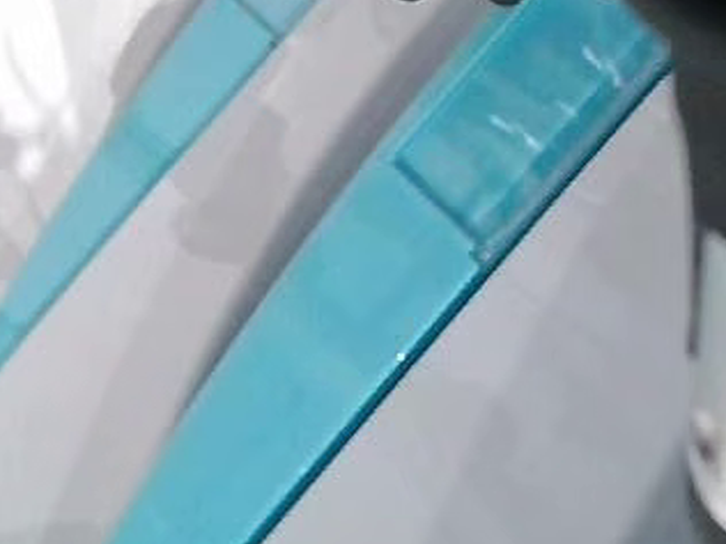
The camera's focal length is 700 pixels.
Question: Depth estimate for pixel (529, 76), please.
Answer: Roughly 171 mm.

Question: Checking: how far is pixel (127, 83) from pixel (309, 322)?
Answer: 177 mm or so.

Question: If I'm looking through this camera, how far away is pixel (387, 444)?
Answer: Close to 164 mm.

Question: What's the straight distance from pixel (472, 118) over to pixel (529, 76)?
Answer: That's roughly 18 mm.

